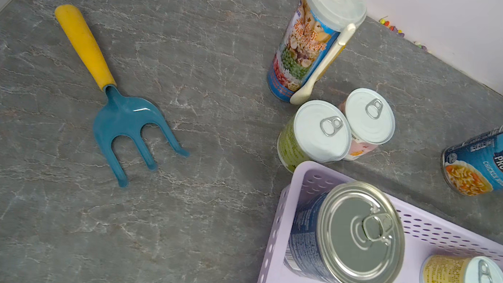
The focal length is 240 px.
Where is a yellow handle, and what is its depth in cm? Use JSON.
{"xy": [69, 15], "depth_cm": 27.5}
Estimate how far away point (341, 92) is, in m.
0.397
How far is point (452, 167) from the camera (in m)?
0.396
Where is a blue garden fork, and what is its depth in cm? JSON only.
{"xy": [127, 113], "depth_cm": 27.6}
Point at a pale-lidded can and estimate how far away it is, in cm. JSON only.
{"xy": [346, 234], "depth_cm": 20.0}
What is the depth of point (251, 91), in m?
0.346
